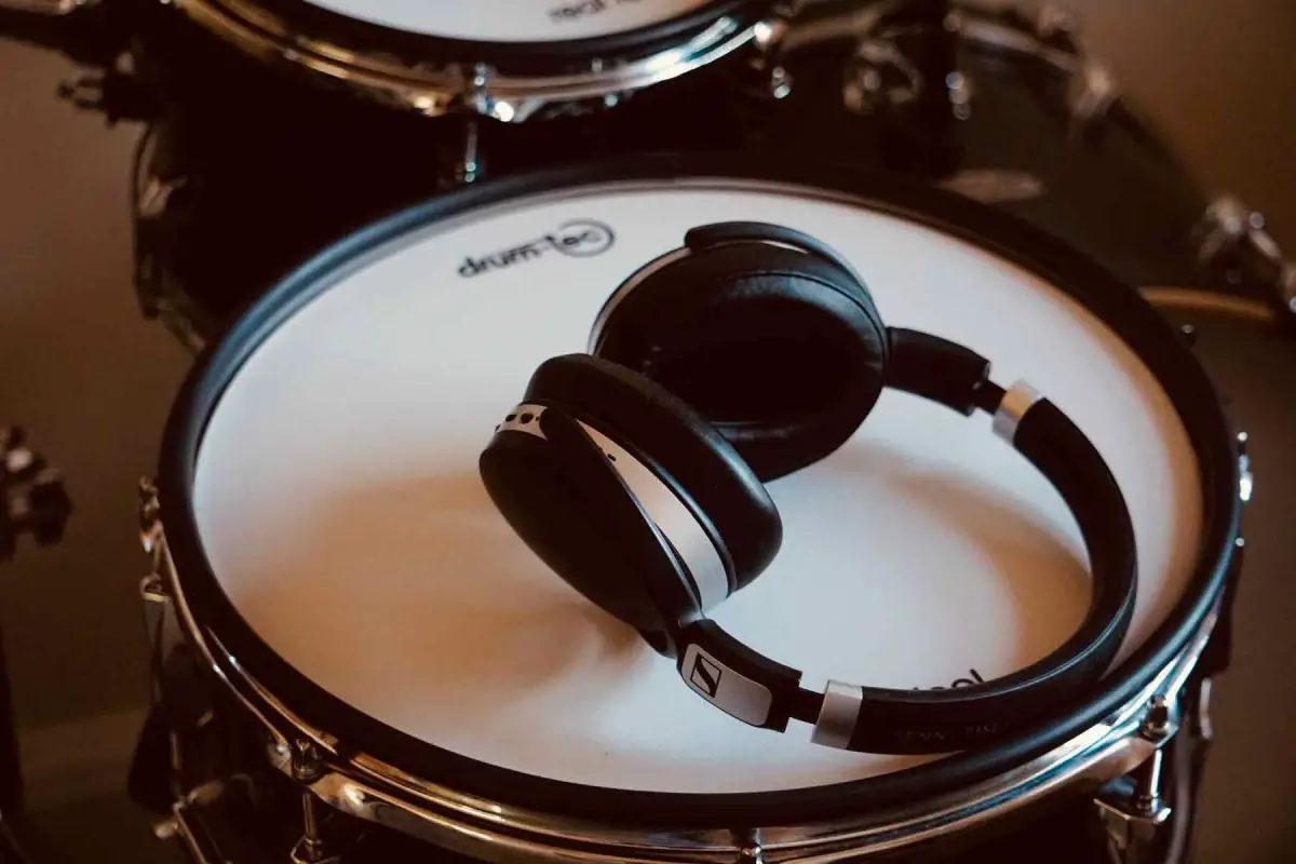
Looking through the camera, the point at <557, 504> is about 24.3in away.
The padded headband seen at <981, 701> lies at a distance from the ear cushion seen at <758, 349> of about 5.8in.
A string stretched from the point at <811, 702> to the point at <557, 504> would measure 3.7in.
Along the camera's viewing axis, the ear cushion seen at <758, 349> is 26.9in out.
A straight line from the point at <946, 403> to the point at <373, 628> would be 8.5in long.
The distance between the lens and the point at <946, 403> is 28.7in.
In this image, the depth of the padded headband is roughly 23.7in.
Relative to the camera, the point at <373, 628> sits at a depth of 26.0in.
